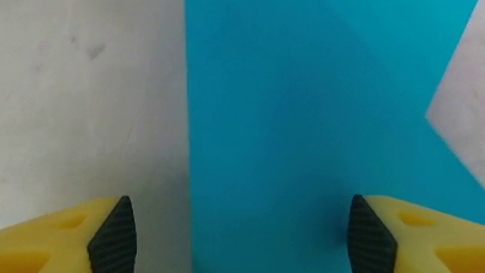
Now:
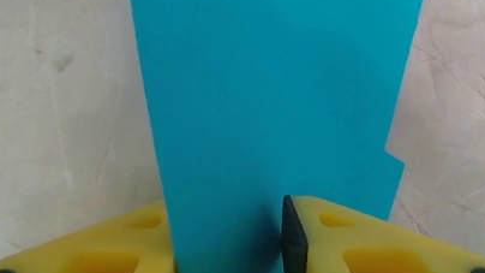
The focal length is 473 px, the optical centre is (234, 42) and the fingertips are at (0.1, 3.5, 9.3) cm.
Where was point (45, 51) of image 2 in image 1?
[79, 39]
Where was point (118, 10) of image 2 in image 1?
[149, 7]
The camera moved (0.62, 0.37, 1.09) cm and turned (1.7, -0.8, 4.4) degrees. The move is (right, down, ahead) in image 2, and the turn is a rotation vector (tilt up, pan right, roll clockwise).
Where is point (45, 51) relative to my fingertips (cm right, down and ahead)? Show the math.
Match in image 1: (79, 39)
Lens distortion: small
Corrected for the turn = (79, 39) rotated by (-1.7, 0.8, -4.4) degrees = (87, 65)
Disparity in x = 87 - 45 = 42 px
Pixels from centre = 87 - 234 = -147 px
Depth = (focal length * move right - pixels from centre * move ahead) / disparity = (473 * 0.62 - (-147) * 1.09) / 42 = (293.26 - (-160.23)) / 42 = 453.49 / 42 = 10.8 cm
Right of the camera = (x - centre x) * depth / focal length = (45 - 234) * 10.8 / 473 = -4.3 cm
Down from the camera = (y - centre y) * depth / focal length = (51 - 42) * 10.8 / 473 = 0.2 cm
Offset = (right, down, depth) - fingertips = (-4.3, 0.2, 10.8) - (0.1, 3.5, 9.3) = (-4.4, -3.3, 1.5) cm
Is that point where the fingertips would close? no
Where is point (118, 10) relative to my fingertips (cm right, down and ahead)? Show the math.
Match in image 1: (149, 7)
Lens distortion: small
Corrected for the turn = (149, 7) rotated by (-1.7, 0.8, -4.4) degrees = (154, 27)
Disparity in x = 154 - 118 = 36 px
Pixels from centre = 154 - 234 = -80 px
Depth = (focal length * move right - pixels from centre * move ahead) / disparity = (473 * 0.62 - (-80) * 1.09) / 36 = (293.26 - (-87.2)) / 36 = 380.46 / 36 = 10.6 cm
Right of the camera = (x - centre x) * depth / focal length = (118 - 234) * 10.6 / 473 = -2.6 cm
Down from the camera = (y - centre y) * depth / focal length = (10 - 42) * 10.6 / 473 = -0.7 cm
Offset = (right, down, depth) - fingertips = (-2.6, -0.7, 10.6) - (0.1, 3.5, 9.3) = (-2.7, -4.2, 1.3) cm
Is that point where the fingertips would close? no
